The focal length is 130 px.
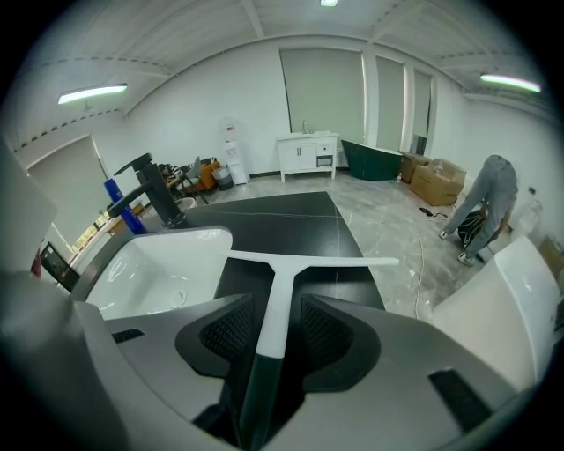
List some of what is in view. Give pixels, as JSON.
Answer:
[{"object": "squeegee", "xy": [283, 260]}]

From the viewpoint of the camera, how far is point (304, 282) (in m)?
0.15

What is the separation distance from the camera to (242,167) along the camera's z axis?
2.38 m

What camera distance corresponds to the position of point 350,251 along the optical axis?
16.8cm

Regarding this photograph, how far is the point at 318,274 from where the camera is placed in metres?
0.15

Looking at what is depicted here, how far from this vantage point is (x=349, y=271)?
146 millimetres

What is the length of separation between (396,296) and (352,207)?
1113 millimetres

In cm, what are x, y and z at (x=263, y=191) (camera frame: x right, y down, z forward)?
(-24.7, -64.3, 216.5)

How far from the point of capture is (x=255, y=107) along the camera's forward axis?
188.1cm

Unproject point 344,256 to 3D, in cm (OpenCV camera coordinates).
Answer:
(8.7, 3.6, 16.4)

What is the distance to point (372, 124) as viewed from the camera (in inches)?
72.88

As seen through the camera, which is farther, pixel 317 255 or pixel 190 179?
pixel 190 179

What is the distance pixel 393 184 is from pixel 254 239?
2779 mm

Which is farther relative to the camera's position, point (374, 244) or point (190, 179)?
point (190, 179)

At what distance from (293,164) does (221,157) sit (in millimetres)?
1578

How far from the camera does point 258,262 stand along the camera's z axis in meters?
0.17

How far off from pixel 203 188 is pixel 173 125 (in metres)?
1.72

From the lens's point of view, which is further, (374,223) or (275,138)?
(275,138)
